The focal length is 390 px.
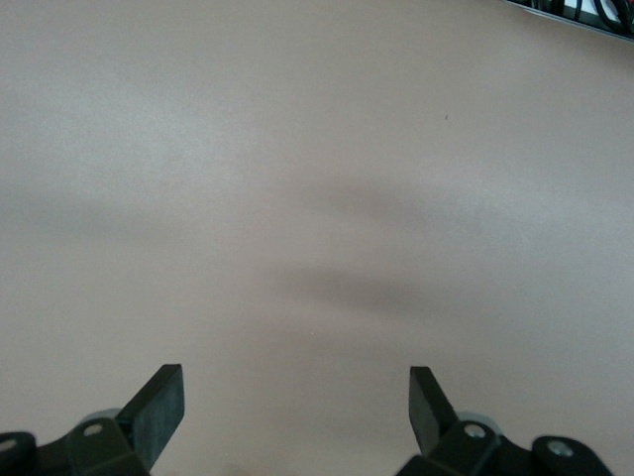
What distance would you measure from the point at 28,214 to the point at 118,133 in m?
0.12

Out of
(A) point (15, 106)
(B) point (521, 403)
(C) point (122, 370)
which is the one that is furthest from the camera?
(B) point (521, 403)

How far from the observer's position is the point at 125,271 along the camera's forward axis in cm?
38.7

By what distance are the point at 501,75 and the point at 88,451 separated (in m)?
0.43

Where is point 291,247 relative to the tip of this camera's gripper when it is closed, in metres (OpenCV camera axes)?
(-0.019, -0.057, 0.232)

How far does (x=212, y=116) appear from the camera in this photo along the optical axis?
1.206ft

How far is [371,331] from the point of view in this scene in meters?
0.42

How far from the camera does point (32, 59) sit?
346 millimetres

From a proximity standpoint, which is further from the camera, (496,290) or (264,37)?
(496,290)

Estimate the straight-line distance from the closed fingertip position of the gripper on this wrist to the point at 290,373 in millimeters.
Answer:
271

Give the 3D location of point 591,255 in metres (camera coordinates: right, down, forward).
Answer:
(0.304, 0.015, 0.425)

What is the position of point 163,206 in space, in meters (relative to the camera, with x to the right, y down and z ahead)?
(-0.155, -0.035, 0.379)

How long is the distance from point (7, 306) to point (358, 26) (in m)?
0.45

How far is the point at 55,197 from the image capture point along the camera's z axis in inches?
14.53

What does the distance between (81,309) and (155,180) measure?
0.15 metres

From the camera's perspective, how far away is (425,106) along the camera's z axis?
382 millimetres

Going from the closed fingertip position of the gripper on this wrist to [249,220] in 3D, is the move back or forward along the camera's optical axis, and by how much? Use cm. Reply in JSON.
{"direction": "forward", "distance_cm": 22.4}

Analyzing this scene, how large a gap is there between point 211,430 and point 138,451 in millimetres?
349

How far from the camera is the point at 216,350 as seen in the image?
1.345 ft

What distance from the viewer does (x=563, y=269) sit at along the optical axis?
42.5 centimetres

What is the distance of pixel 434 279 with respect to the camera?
41.5 centimetres

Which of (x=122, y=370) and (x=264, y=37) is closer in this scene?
(x=264, y=37)

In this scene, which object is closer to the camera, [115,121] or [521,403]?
[115,121]

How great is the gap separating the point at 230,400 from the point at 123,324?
14.0 cm

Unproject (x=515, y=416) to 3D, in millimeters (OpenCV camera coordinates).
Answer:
(234, 207, 455)

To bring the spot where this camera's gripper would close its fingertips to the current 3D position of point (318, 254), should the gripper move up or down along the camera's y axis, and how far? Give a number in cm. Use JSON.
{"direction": "up", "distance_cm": 5.0}

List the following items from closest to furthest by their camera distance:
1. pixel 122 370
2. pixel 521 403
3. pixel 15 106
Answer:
1. pixel 15 106
2. pixel 122 370
3. pixel 521 403
